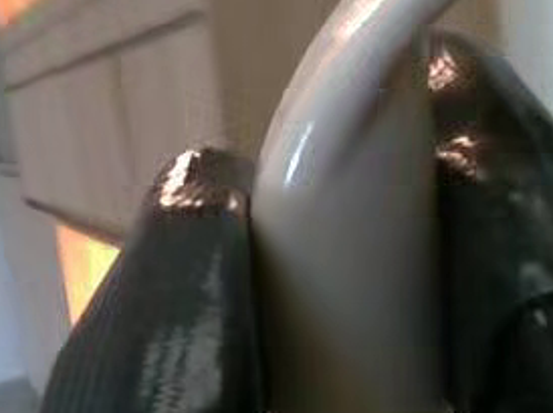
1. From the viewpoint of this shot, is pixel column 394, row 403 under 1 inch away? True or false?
false
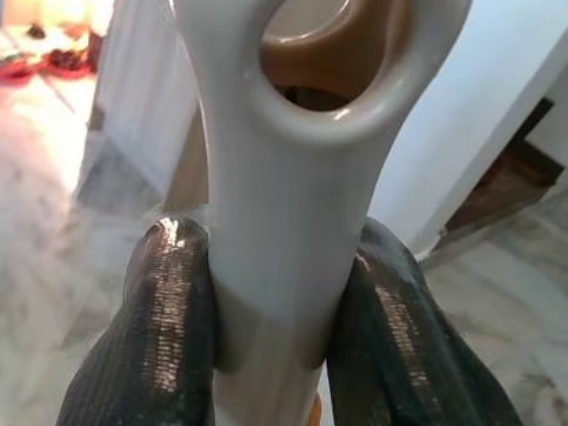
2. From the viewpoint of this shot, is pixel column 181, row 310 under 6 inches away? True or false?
true
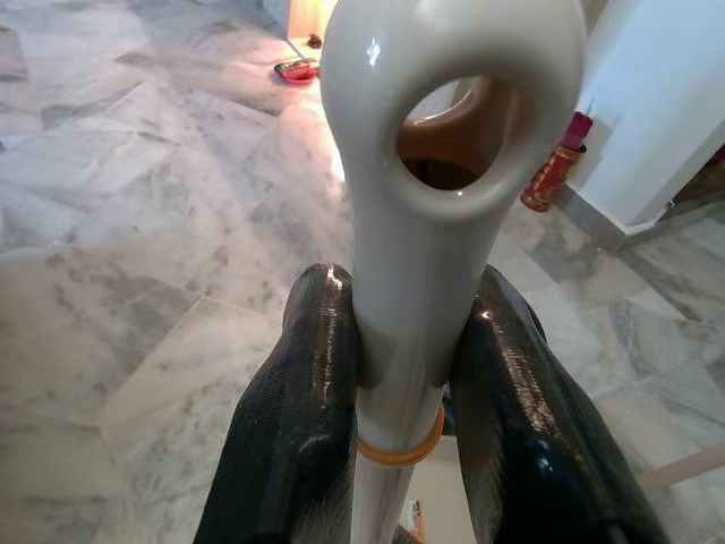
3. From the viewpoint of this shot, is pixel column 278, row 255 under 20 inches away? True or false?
false
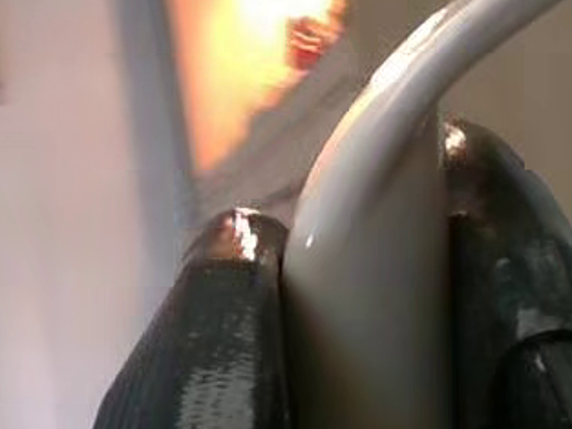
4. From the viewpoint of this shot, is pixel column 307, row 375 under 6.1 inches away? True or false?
true
